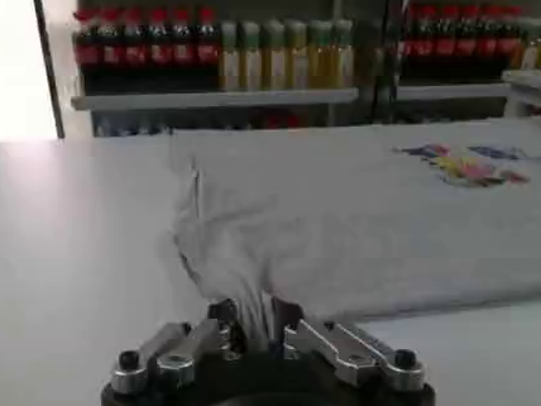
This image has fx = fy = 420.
Tell me the distance from the camera to point (186, 116).
A. 1501 mm B. 420 mm C. 2837 mm D. 794 mm
-> A.
Work out which of the grey cloth at (379, 214) and point (393, 80) is closer to the camera.
A. the grey cloth at (379, 214) B. point (393, 80)
-> A.
What's the depth to point (372, 208)?
A. 367 mm B. 260 mm C. 185 mm D. 517 mm
-> A.
Assess if point (181, 44) is at a larger distance from the camera than point (229, 161).
A. Yes B. No
-> A.
Could you check if point (134, 98) is closer to the camera than 2000 mm?
A. No B. Yes
-> B.
